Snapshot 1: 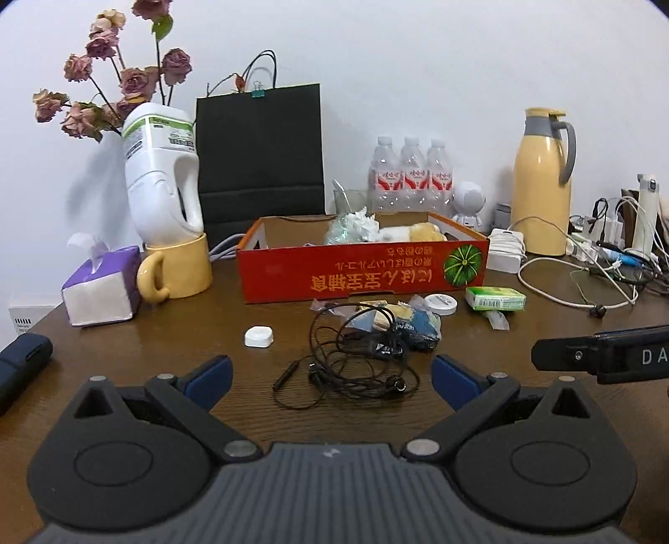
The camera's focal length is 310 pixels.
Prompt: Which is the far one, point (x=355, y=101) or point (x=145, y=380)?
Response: The farther one is point (x=355, y=101).

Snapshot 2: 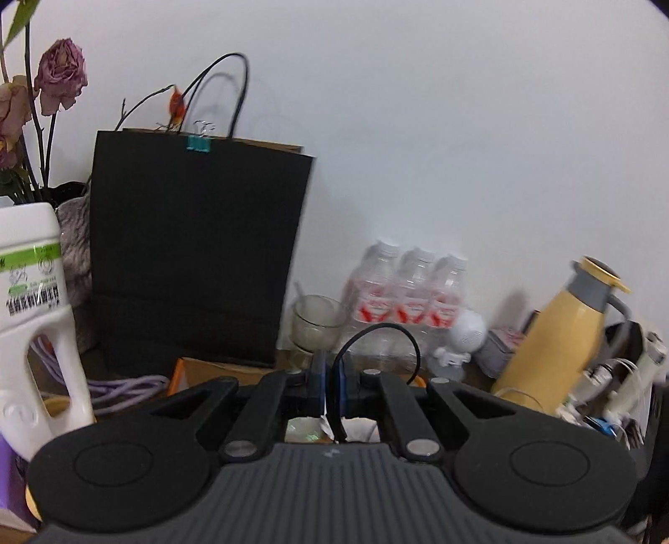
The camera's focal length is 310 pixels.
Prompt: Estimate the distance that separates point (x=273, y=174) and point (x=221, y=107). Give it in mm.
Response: Close to 151 millimetres.

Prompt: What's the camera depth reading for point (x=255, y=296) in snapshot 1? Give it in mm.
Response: 380 millimetres, roughly.

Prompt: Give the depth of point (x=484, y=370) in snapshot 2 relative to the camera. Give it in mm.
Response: The depth is 592 millimetres.

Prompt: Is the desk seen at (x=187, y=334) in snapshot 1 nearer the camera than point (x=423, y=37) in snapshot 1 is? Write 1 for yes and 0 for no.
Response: 1

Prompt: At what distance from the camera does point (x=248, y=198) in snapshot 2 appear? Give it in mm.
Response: Estimated at 302 millimetres.

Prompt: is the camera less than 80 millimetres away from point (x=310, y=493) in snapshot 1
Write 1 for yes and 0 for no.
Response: 1

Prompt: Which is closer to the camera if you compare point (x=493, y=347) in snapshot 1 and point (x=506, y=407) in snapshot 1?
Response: Closer: point (x=506, y=407) in snapshot 1

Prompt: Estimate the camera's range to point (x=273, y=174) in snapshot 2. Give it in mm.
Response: It's roughly 294 millimetres from the lens.

